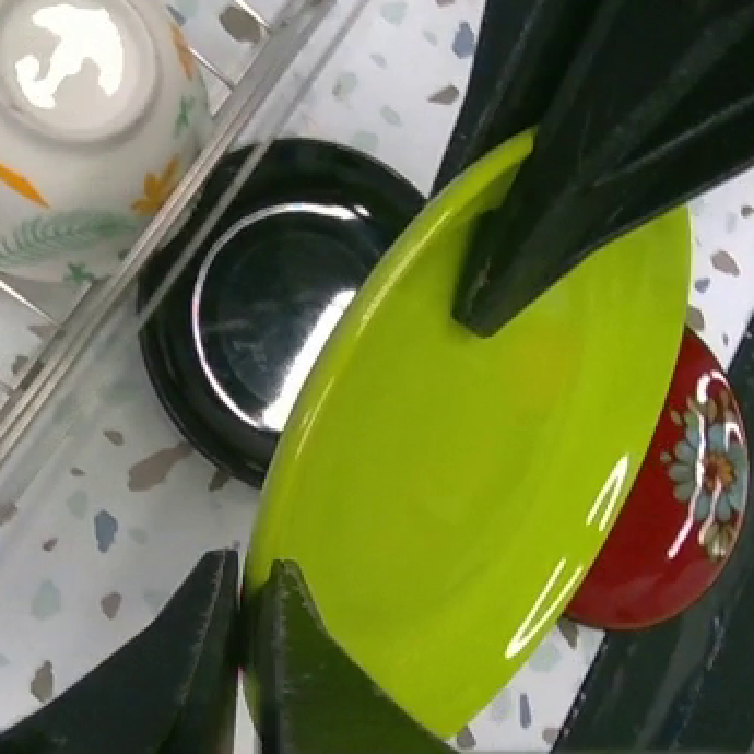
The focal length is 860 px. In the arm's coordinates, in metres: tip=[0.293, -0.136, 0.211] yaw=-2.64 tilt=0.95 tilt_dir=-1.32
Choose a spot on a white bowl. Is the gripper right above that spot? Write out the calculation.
White bowl: at (38, 92)
Spot straight below the gripper: (102, 526)
Offset right in the image: about -0.033 m
Offset up in the image: about 0.135 m
Image right, in the arm's axes = (cos(yaw), sin(yaw)) = (cos(-2.64), sin(-2.64)) = (-0.877, -0.481)
Image up, in the arm's axes = (-sin(yaw), cos(yaw)) = (0.481, -0.877)
Move = offset right * image right + offset up * image up = -0.033 * (-0.877, -0.481) + 0.135 * (0.481, -0.877) = (0.094, -0.103) m
New position = tip + move = (0.293, -0.136) + (0.094, -0.103) = (0.387, -0.239) m
Length of the move = sqrt(0.094^2 + (-0.103)^2) = 0.139 m
Lined up (within 0.02 m)? 0.139 >= 0.02, so no
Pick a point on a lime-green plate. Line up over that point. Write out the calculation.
Lime-green plate: at (451, 475)
Spot straight below the gripper: (102, 526)
Offset right in the image: about 0.054 m
Offset up in the image: about 0.019 m
Image right, in the arm's axes = (cos(yaw), sin(yaw)) = (cos(-2.64), sin(-2.64)) = (-0.877, -0.481)
Image up, in the arm's axes = (-sin(yaw), cos(yaw)) = (0.481, -0.877)
Move = offset right * image right + offset up * image up = 0.054 * (-0.877, -0.481) + 0.019 * (0.481, -0.877) = (-0.038, -0.043) m
New position = tip + move = (0.293, -0.136) + (-0.038, -0.043) = (0.255, -0.179) m
Length of the move = sqrt((-0.038)^2 + (-0.043)^2) = 0.057 m
Lined up already (within 0.02 m)? 0.057 >= 0.02, so no
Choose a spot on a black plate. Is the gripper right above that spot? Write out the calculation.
Black plate: at (232, 339)
Spot straight below the gripper: (102, 526)
Offset right in the image: about 0.050 m
Offset up in the image: about 0.076 m
Image right, in the arm's axes = (cos(yaw), sin(yaw)) = (cos(-2.64), sin(-2.64)) = (-0.877, -0.481)
Image up, in the arm's axes = (-sin(yaw), cos(yaw)) = (0.481, -0.877)
Move = offset right * image right + offset up * image up = 0.050 * (-0.877, -0.481) + 0.076 * (0.481, -0.877) = (-0.007, -0.091) m
New position = tip + move = (0.293, -0.136) + (-0.007, -0.091) = (0.286, -0.227) m
Length of the move = sqrt((-0.007)^2 + (-0.091)^2) = 0.091 m
Lined up (within 0.02 m)? 0.091 >= 0.02, so no
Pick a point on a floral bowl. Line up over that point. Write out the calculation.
Floral bowl: at (669, 545)
Spot straight below the gripper: (102, 526)
Offset right in the image: about 0.277 m
Offset up in the image: about -0.011 m
Image right, in the arm's axes = (cos(yaw), sin(yaw)) = (cos(-2.64), sin(-2.64)) = (-0.877, -0.481)
Image up, in the arm's axes = (-sin(yaw), cos(yaw)) = (0.481, -0.877)
Move = offset right * image right + offset up * image up = 0.277 * (-0.877, -0.481) + (-0.011) * (0.481, -0.877) = (-0.248, -0.124) m
New position = tip + move = (0.293, -0.136) + (-0.248, -0.124) = (0.045, -0.260) m
Length of the move = sqrt((-0.248)^2 + (-0.124)^2) = 0.277 m
Lined up already (within 0.02 m)? 0.277 >= 0.02, so no
